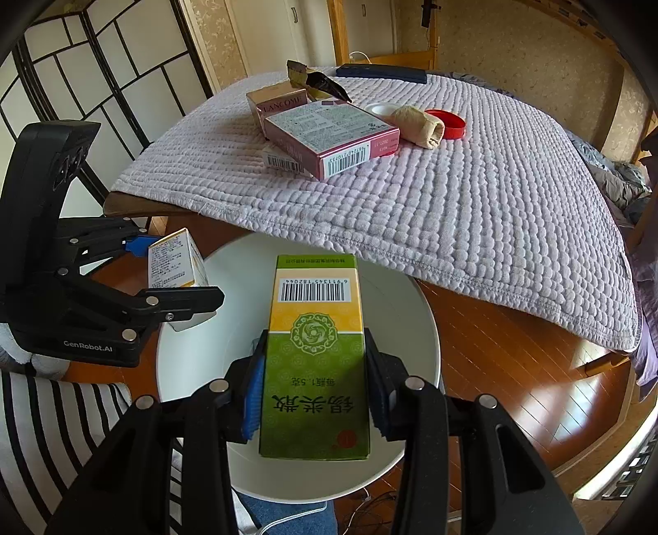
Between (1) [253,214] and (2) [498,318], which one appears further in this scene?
(2) [498,318]

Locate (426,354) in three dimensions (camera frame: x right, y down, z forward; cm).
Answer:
(9.6, 6.7, 20.0)

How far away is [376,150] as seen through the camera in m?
0.17

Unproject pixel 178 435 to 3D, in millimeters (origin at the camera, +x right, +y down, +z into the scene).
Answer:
(-45, 51, 62)

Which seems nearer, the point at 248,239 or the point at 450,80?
the point at 248,239

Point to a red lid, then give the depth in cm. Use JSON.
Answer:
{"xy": [448, 122], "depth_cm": 21.2}

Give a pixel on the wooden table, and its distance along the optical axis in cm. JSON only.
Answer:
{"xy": [131, 205], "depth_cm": 24.1}

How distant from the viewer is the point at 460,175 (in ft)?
0.58

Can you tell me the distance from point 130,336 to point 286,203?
0.14 metres

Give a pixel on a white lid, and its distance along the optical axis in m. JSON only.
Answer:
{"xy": [380, 109], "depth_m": 0.227}

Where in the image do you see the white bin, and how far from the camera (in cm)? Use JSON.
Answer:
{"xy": [419, 312], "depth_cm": 21.6}

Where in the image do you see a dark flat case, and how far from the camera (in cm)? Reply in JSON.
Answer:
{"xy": [382, 74], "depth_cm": 31.7}

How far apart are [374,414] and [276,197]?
0.532ft

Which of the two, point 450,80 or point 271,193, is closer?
point 271,193

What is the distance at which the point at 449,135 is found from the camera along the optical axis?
0.20 meters

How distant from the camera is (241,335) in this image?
0.36 metres

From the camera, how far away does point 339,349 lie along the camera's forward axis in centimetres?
10.0

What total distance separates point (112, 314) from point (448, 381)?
1032 mm

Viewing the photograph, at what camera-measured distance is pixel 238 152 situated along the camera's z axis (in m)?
0.24

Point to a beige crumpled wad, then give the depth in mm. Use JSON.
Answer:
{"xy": [419, 123], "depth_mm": 178}

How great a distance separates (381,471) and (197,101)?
175.9 centimetres

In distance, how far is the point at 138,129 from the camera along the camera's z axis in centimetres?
125.7

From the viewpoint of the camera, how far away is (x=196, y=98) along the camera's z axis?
1126mm
